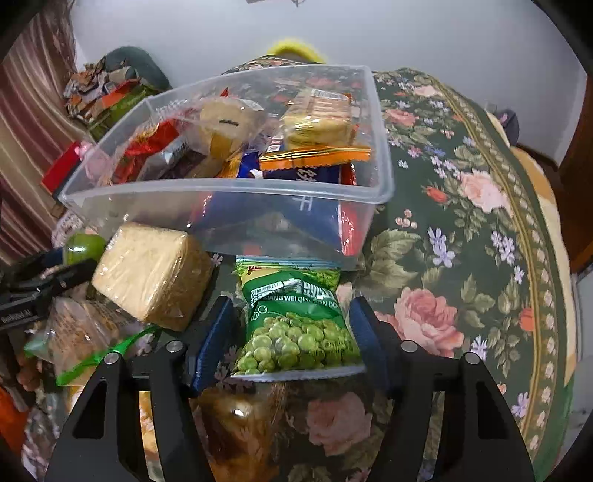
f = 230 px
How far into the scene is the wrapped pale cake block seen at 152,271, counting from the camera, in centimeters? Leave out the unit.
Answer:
10.8
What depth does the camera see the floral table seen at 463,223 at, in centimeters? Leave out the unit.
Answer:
13.5
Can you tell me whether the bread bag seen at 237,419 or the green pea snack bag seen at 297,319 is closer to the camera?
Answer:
bread bag
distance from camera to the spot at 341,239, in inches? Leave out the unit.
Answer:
4.1
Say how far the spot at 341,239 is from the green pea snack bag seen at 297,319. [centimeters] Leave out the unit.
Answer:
4.2
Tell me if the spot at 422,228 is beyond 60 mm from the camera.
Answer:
yep
